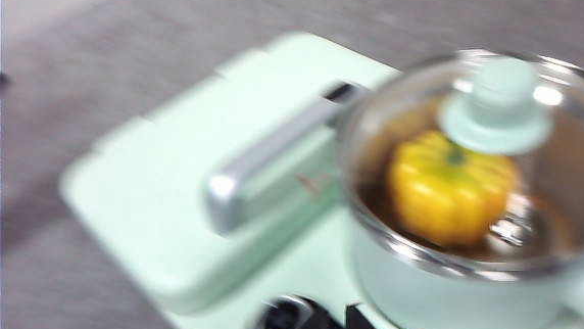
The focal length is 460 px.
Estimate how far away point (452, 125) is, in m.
0.23
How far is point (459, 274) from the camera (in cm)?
20.3
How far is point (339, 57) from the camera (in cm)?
40.4
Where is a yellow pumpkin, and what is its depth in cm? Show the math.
Location: (447, 188)
Opposite edges: (389, 170), (504, 213)
Apparent size = sqrt((504 - 389)^2 + (213 - 170)^2) = 123 px
Physical size: about 7.6 cm
Distance from the camera = focal length * physical size / apparent size = 460 * 7.6 / 123 = 28.4 cm
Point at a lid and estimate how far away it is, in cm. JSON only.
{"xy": [493, 165], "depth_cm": 28.4}
